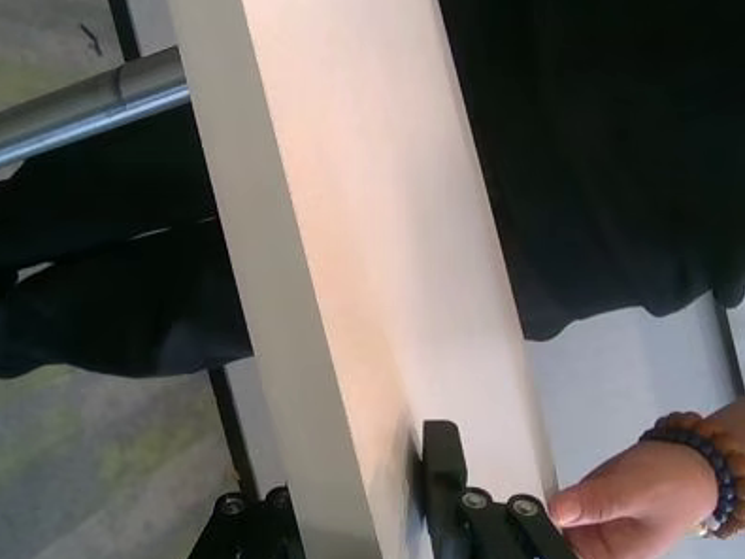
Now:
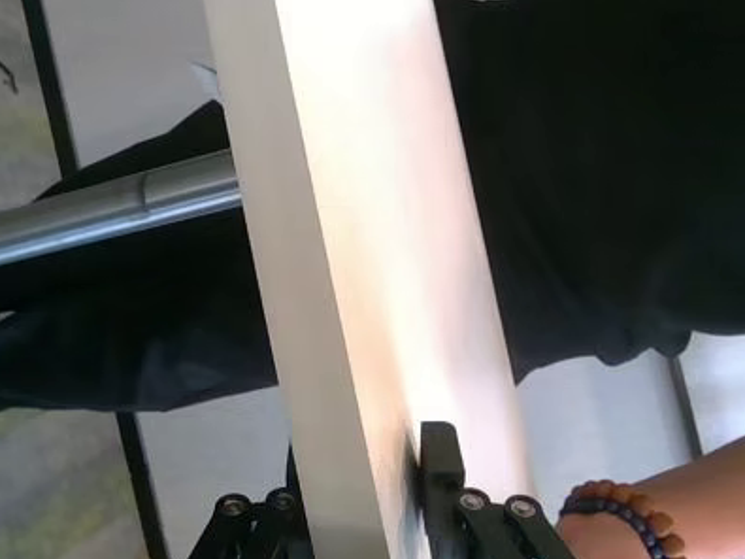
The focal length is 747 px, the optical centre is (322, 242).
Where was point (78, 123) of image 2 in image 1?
hidden
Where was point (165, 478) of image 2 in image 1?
[246, 401]
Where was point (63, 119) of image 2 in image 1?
hidden
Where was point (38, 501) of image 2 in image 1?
[141, 419]
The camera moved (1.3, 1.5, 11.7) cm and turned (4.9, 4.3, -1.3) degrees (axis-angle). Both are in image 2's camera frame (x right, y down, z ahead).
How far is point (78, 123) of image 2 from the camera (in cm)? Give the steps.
Same point in image 1: hidden, so can't triangulate
Depth: about 145.8 cm
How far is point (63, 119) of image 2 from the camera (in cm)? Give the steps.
Same point in image 1: hidden, so can't triangulate
Depth: about 145.0 cm
